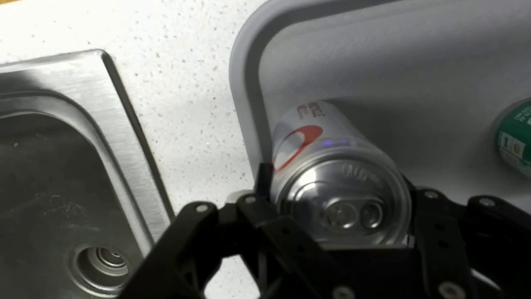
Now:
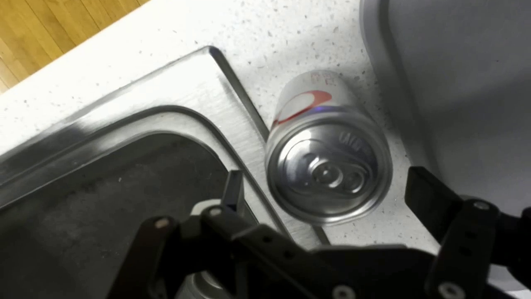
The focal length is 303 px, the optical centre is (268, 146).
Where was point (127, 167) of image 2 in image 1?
[25, 134]
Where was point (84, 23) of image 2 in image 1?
out of view
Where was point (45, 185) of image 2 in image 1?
out of view
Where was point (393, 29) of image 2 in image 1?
[262, 82]
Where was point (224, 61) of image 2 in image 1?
[113, 67]
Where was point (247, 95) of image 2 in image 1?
[130, 102]
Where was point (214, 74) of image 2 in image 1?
[100, 76]
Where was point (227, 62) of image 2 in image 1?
[115, 69]
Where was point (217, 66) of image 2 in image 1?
[105, 70]
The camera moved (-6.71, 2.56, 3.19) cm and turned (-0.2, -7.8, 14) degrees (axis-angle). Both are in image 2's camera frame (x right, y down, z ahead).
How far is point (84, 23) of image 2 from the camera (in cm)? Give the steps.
Same point in image 1: out of view, so can't triangulate
Depth ≈ 106.5 cm
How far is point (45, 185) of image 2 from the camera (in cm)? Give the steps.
Same point in image 1: out of view, so can't triangulate
Depth ≈ 28.2 cm
